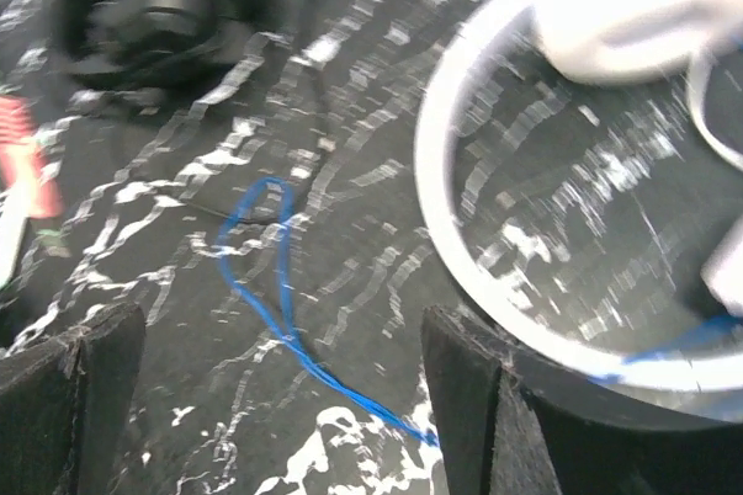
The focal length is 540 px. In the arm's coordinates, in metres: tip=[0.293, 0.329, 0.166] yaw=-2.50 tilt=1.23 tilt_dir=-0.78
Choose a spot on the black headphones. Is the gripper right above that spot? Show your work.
Black headphones: at (155, 12)
Where the gripper would land: (399, 368)
Gap right in the picture ≈ -0.119 m
Gap up in the picture ≈ 0.214 m
Picture right, in the arm's axes = (cos(yaw), sin(yaw)) = (cos(-2.50), sin(-2.50)) = (-0.801, -0.598)
Picture up, in the arm's axes = (-sin(yaw), cos(yaw)) = (0.598, -0.801)
Move = gap right · picture right + gap up · picture up = -0.119 · (-0.801, -0.598) + 0.214 · (0.598, -0.801) = (0.223, -0.100) m
Target = tip + move = (0.293, 0.329) + (0.223, -0.100) = (0.516, 0.229) m
Distance to move = √(0.223² + (-0.100)²) = 0.244 m
Lined up (within 0.02 m)? 0.244 ≥ 0.02, so no
